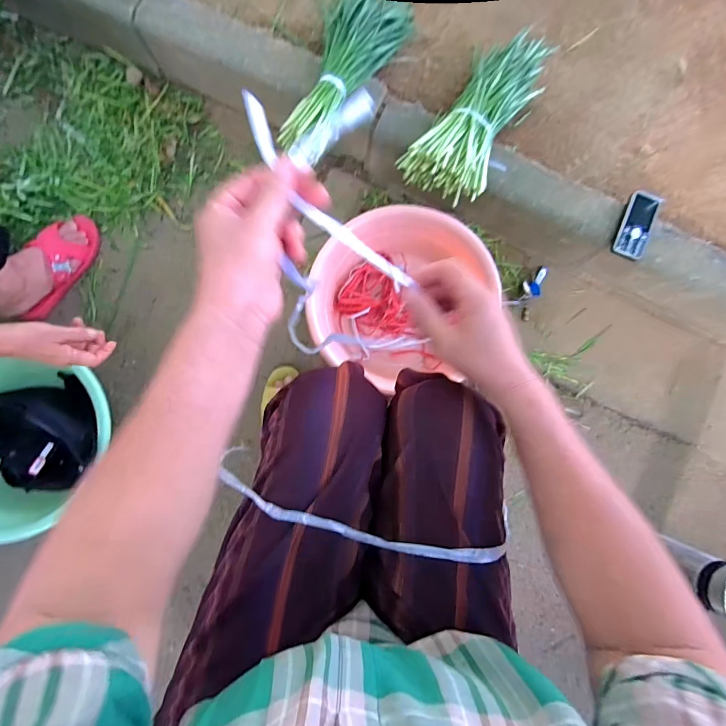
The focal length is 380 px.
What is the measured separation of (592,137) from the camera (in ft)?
2.684

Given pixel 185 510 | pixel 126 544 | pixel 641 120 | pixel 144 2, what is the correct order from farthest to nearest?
pixel 641 120 → pixel 144 2 → pixel 185 510 → pixel 126 544

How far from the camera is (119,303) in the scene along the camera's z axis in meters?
0.824

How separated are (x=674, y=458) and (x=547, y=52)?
0.878 meters

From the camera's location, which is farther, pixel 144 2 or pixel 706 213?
pixel 706 213

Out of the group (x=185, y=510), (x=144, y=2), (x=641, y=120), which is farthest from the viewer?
(x=641, y=120)

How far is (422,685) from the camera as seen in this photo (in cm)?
25.1

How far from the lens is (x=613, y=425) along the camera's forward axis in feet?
2.762

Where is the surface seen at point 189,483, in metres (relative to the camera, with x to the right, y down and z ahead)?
(-0.119, 0.082, 0.259)

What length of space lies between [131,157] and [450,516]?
0.962m

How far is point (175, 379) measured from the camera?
0.253 meters

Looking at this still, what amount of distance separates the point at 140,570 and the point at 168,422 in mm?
95

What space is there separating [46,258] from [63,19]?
0.533 m

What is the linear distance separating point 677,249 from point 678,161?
24.7cm

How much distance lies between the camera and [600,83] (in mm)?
827

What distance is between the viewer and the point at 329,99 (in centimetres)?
67.5

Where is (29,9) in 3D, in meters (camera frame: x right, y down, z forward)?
(-0.711, -0.753, 0.810)

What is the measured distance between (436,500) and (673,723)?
0.184 meters

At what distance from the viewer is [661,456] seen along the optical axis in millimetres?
826

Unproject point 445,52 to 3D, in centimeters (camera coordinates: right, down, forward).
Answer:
(17.7, -66.6, 81.6)

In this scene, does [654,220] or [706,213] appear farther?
[706,213]

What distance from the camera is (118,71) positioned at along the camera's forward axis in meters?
0.851

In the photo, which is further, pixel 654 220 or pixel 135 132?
pixel 135 132
